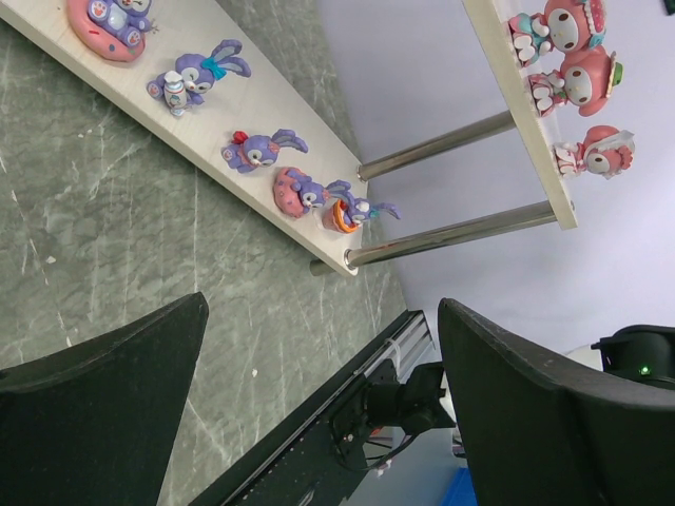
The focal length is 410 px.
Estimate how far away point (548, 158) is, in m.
0.349
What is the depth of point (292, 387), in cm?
53.3
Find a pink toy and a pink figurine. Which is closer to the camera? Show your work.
Pink toy: pixel (97, 39), depth ≈ 32.3 cm
Pink figurine: pixel (605, 152), depth ≈ 35.7 cm
Comparison: 32.3 < 35.7
Closer: pink toy
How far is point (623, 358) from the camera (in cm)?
42.9
